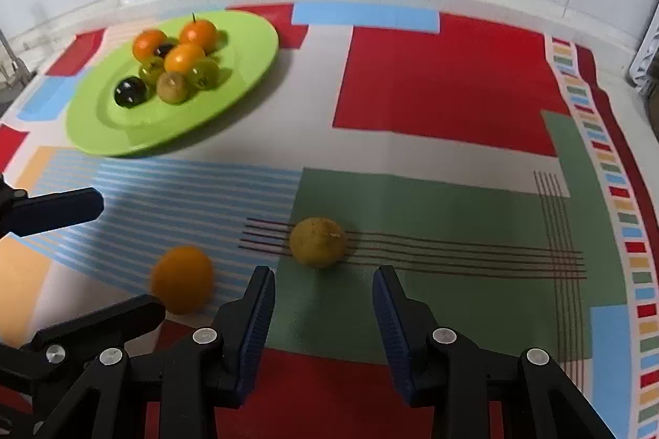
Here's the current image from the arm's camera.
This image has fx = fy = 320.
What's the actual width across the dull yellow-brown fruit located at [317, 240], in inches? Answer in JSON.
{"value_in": 1.1}
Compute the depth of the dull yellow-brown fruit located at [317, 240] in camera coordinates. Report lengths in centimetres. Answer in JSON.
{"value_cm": 14.8}
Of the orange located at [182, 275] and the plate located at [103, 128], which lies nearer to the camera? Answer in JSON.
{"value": "orange"}
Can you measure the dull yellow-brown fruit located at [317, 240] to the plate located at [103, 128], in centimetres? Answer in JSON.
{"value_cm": 21.2}
